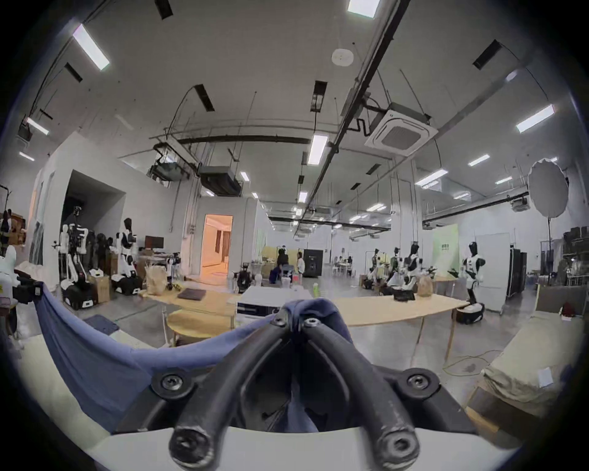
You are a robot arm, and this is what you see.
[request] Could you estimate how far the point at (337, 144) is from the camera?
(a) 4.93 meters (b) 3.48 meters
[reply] (b)
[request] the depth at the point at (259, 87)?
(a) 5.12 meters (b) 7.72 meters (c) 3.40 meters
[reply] (c)
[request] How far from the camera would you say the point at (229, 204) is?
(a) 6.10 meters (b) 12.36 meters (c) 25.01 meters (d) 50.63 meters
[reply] (a)
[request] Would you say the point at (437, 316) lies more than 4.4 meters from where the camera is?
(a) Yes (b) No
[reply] (b)
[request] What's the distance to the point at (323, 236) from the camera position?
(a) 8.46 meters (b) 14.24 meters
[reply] (a)
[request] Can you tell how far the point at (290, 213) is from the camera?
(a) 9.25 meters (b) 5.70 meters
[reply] (a)
